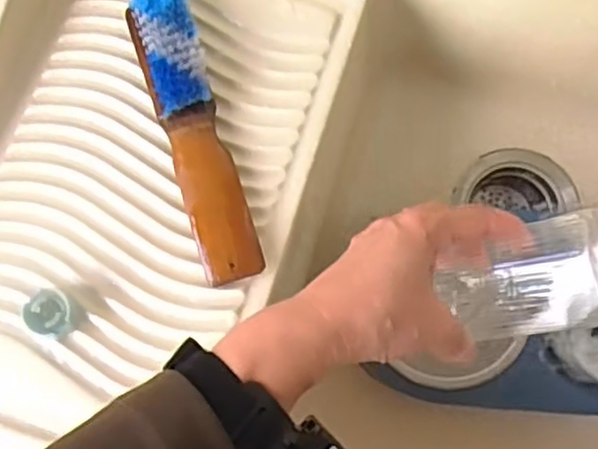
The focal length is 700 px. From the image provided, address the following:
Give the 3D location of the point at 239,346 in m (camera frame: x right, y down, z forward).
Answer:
(-0.028, 0.057, 0.329)

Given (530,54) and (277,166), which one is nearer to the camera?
(277,166)

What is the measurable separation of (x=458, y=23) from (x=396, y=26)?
2.48 inches

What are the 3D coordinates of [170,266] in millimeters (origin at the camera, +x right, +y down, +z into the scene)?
(-83, 27, 450)

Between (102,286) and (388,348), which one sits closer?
(388,348)

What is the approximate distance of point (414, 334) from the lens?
357 mm

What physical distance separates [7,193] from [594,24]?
43.1cm

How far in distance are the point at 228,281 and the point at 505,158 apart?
0.321 m

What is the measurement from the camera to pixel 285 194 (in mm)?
467

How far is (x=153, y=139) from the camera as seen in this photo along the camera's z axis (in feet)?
1.538

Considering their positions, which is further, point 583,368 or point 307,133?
point 583,368

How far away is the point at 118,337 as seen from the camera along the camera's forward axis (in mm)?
440

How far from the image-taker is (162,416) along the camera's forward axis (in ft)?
0.995

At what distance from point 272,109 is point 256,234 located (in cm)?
8.9

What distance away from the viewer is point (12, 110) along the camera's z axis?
488 mm

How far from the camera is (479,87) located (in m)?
0.630

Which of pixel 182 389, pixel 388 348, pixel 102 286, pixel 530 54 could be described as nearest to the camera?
pixel 182 389

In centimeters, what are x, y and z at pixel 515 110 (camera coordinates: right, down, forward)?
(18.9, -10.1, 64.0)

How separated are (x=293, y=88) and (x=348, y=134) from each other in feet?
0.463

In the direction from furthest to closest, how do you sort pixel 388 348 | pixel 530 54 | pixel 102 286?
pixel 530 54
pixel 102 286
pixel 388 348

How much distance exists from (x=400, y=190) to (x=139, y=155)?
0.262 meters

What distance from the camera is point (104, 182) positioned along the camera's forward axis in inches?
18.14

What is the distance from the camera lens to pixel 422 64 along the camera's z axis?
61.9cm
